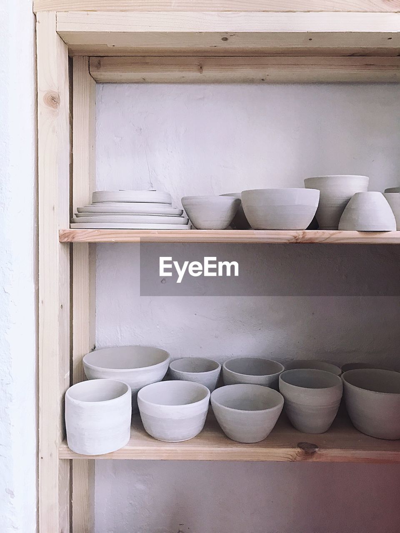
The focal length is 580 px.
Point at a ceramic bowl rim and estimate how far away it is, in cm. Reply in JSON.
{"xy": [127, 369], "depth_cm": 104.6}
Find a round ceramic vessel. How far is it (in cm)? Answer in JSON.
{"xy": [128, 366], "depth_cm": 118.2}
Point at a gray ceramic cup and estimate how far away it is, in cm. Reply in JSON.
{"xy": [246, 411], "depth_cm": 96.3}
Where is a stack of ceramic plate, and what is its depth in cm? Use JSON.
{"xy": [131, 211], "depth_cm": 98.6}
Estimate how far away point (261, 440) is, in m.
0.992
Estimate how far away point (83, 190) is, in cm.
114.3
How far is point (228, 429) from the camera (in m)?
0.987
